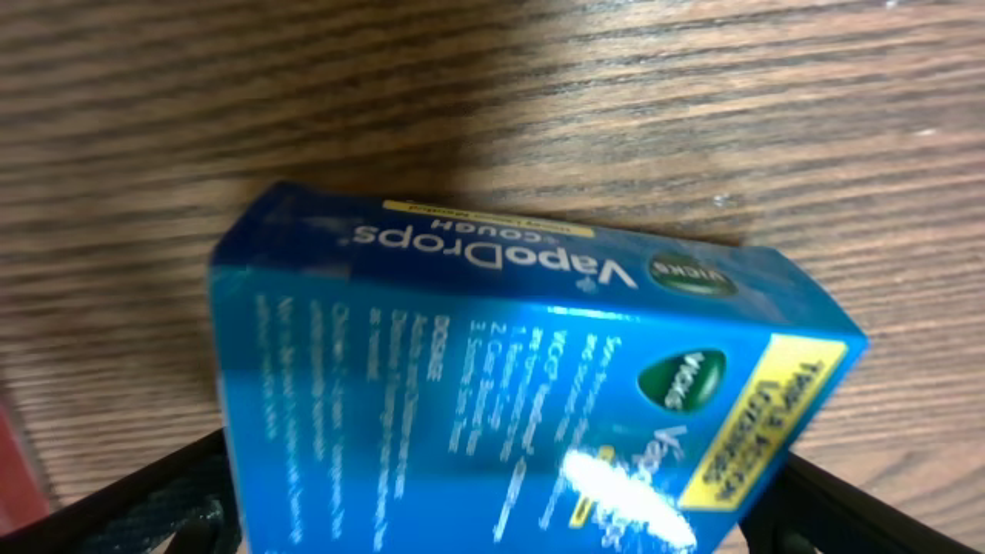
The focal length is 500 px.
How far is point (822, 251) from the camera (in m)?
0.088
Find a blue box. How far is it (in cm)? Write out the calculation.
Position in the image: (517, 383)
Edge pixels: (222, 368), (849, 366)
Size in the image = √((849 − 222)² + (368 − 366)²) = 627 px
Real size ≈ 7.9 cm
Depth = focal length × real size / size in the image = 500 × 7.9 / 627 = 6.3 cm
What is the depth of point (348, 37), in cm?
6.8
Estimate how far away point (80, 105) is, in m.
0.071
